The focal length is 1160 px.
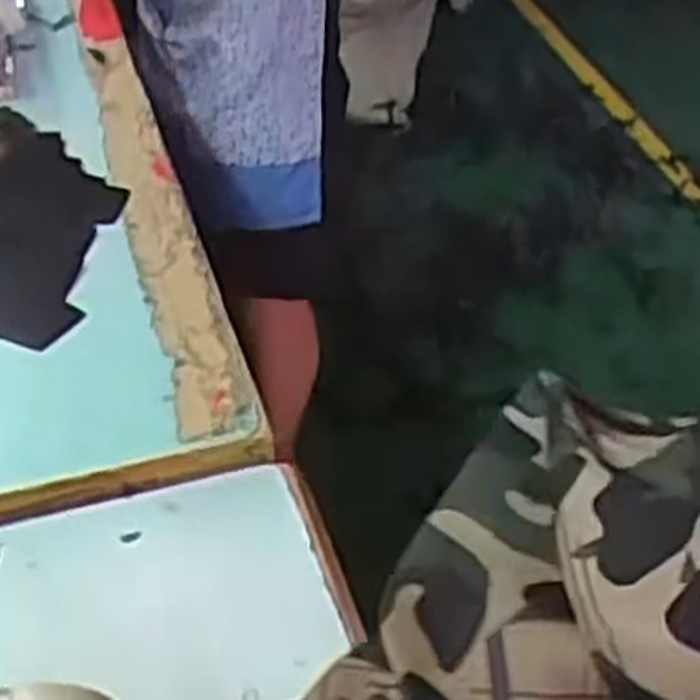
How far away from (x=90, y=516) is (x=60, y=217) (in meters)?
0.310

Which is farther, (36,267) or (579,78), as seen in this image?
(579,78)

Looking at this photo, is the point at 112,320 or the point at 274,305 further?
the point at 274,305

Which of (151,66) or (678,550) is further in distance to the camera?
(151,66)

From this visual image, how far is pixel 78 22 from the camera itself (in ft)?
3.938

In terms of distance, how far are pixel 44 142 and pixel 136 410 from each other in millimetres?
344

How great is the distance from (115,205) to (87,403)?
8.92 inches

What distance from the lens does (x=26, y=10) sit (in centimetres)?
119.7

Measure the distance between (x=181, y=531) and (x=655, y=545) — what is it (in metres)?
0.432

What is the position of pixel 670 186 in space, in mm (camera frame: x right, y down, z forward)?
(694, -355, 2553)

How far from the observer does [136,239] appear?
3.046 ft

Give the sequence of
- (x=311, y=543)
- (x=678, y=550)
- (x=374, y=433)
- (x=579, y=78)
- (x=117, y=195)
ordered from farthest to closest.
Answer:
(x=579, y=78) > (x=374, y=433) > (x=117, y=195) > (x=311, y=543) > (x=678, y=550)

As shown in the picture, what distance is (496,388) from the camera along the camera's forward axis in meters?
1.900

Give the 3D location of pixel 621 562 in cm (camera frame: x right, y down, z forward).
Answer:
(8.0, 6.3, 35.6)

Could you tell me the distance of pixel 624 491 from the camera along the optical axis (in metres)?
0.376

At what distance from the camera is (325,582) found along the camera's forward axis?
2.323 ft

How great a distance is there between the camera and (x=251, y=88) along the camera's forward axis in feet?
4.185

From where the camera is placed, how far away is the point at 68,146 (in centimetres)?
102.7

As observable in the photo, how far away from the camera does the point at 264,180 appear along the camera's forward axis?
1.319m

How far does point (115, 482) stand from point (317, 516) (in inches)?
5.22

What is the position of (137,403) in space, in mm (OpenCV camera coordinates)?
(-148, 37, 807)

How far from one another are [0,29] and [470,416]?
1.003 m

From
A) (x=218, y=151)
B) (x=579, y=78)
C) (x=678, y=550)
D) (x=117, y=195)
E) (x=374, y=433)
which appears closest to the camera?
(x=678, y=550)
